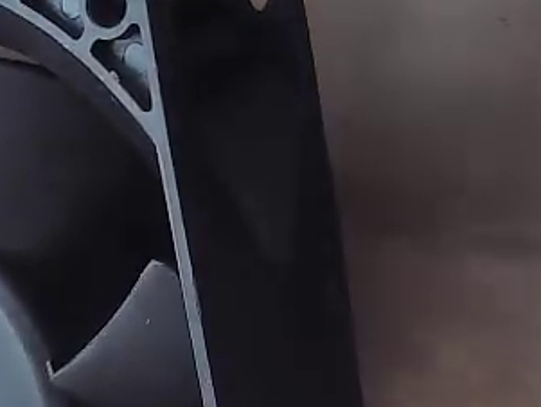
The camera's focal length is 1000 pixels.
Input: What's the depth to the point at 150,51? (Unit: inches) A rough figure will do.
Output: I'd say 5 in.
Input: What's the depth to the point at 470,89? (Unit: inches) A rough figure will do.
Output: I'd say 6 in.
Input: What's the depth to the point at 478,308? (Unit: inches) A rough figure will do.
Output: I'd say 6 in.
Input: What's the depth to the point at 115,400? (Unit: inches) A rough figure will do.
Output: I'd say 5 in.
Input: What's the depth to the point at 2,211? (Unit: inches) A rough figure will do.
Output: I'd say 5 in.
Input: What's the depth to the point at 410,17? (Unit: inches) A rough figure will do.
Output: I'd say 6 in.
